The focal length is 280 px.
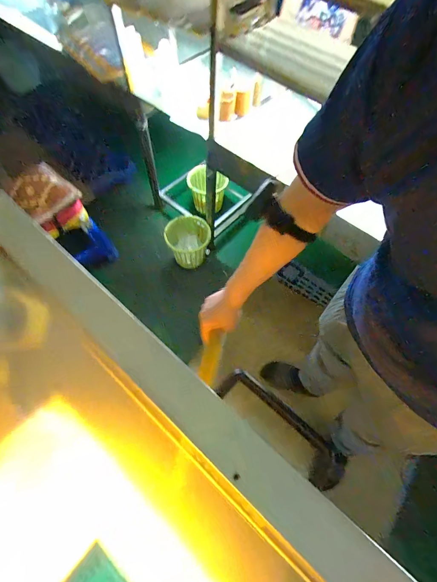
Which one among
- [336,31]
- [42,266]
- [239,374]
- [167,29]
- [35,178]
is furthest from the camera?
[336,31]

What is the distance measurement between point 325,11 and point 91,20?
1.151m

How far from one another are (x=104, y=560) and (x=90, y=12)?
165.5cm

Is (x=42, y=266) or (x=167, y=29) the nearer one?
(x=42, y=266)

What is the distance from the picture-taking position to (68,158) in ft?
4.667

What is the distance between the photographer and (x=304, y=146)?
0.331 meters

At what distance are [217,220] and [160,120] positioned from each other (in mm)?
663

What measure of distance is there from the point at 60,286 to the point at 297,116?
1539 millimetres

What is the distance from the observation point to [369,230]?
870 mm

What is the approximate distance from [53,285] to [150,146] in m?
1.038

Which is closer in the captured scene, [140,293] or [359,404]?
[359,404]

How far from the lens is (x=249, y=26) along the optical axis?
0.882m

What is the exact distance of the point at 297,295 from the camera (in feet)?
4.381

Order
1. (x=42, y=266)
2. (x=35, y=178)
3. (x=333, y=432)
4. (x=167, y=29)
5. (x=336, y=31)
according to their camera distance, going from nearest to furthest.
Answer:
(x=333, y=432)
(x=42, y=266)
(x=167, y=29)
(x=35, y=178)
(x=336, y=31)

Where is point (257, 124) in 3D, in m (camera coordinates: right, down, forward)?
(0.198, -0.840, 1.383)

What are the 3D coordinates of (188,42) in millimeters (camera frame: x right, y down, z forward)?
(-133, -1118, 1237)

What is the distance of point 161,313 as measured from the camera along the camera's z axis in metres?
2.034

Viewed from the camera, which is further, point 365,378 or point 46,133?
point 46,133

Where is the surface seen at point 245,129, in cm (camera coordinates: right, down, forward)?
(13.4, -79.9, 136.0)

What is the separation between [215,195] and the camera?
1.664 meters

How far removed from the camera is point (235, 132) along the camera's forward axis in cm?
133.4

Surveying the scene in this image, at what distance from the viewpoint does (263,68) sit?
1.098 m

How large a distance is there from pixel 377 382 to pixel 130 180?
64.54 inches
